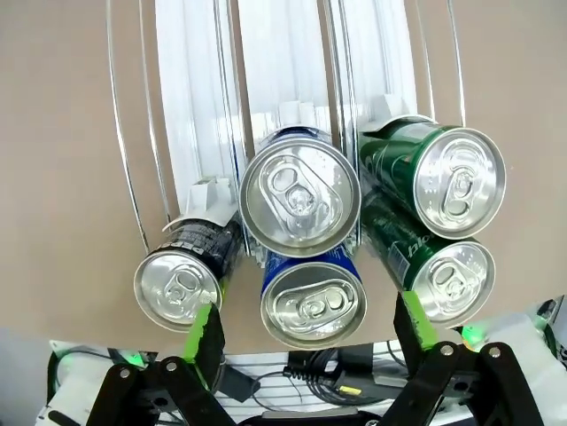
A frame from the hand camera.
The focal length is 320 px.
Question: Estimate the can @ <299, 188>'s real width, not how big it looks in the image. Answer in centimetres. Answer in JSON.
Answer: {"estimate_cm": 5.0}

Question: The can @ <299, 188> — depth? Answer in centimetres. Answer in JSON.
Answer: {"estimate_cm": 13.1}

